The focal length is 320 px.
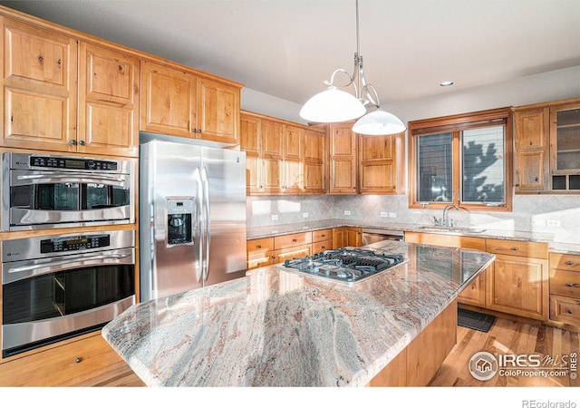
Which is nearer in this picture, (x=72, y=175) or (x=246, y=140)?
(x=72, y=175)

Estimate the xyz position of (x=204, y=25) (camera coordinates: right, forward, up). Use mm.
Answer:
(-685, 2529, 1425)

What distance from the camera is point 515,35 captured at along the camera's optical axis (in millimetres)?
2693

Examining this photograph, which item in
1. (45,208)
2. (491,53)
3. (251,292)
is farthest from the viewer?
(491,53)

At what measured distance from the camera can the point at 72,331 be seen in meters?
2.20

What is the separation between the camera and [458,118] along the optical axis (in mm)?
4160

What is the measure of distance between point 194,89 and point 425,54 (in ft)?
7.29

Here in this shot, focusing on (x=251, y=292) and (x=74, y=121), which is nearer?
(x=251, y=292)

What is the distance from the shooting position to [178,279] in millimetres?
2609

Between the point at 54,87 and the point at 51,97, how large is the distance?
0.07 meters

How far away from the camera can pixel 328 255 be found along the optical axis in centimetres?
217

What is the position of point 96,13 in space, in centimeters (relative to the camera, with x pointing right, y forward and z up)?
(-143, 234, 141)

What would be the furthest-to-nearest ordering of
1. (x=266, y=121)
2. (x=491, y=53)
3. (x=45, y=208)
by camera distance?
(x=266, y=121) > (x=491, y=53) > (x=45, y=208)

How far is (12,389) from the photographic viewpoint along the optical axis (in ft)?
4.25

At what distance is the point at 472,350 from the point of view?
2.71 meters

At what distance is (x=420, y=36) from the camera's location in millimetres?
2699

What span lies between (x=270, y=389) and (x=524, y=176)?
12.4 feet

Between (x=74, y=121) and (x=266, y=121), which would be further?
(x=266, y=121)

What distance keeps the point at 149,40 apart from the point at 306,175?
249 centimetres

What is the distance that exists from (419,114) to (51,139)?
4273 mm

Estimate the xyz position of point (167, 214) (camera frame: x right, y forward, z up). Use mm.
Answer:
(-982, 2529, -83)

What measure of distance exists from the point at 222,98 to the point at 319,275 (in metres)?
2.17

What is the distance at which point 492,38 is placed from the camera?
2.73 meters
